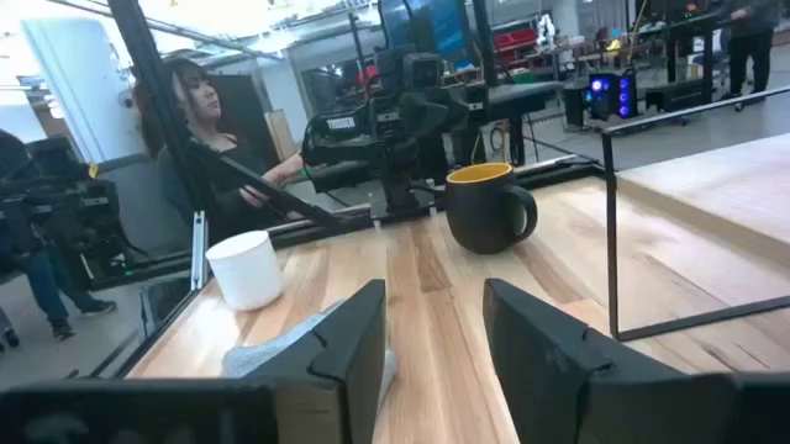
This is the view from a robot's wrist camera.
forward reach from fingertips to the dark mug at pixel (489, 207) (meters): 0.392
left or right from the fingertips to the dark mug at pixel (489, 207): right
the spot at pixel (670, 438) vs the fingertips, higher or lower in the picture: lower
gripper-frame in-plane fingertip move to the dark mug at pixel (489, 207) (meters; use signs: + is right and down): 0.107, 0.103
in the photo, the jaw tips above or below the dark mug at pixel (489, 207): below
